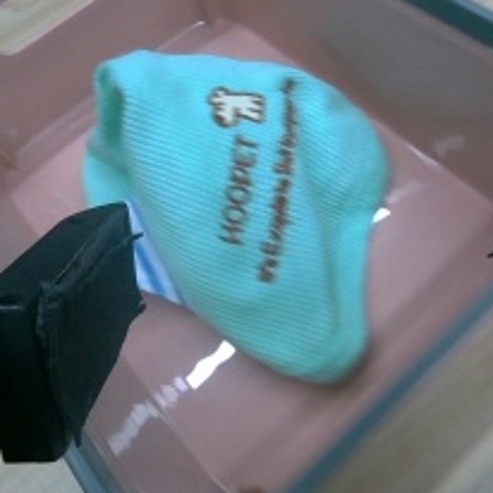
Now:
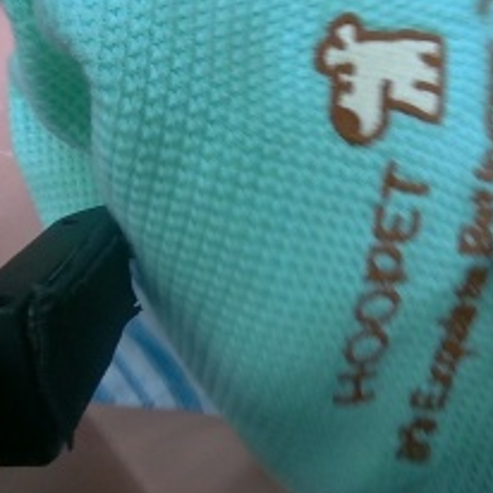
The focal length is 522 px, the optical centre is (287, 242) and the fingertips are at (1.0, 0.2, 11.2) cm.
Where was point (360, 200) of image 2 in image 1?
[226, 147]
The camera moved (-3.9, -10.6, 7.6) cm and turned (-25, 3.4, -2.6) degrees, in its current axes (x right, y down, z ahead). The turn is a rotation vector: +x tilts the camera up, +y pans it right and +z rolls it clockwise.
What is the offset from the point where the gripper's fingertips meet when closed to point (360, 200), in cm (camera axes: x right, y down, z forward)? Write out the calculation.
Same point in image 1: (226, 147)
Lens distortion: small
Corrected for the turn = (226, 147) rotated by (25, -3.4, 2.6) degrees = (189, -135)
Shift in y = -135 - 200 = -335 px
Pixels from centre = -135 - 242 = -377 px
Depth = (focal length * move down - pixels from centre * move ahead) / shift = (522 * (-10.6) - (-377) * 7.6) / (-335) = (-5533.2 - (-2865.2)) / (-335) = -2668 / (-335) = 8.0 cm
Right of the camera = (x - centre x) * depth / focal length = (360 - 287) * 8.0 / 522 = 1.1 cm
Down from the camera = (y - centre y) * depth / focal length = (200 - 242) * 8.0 / 522 = -0.6 cm
From the fingertips = (right, down, depth) - fingertips = (1.1, -0.6, 8.0) - (1.0, 0.2, 11.2) = (0.1, -0.8, -3.2) cm
Between the fingers? maybe
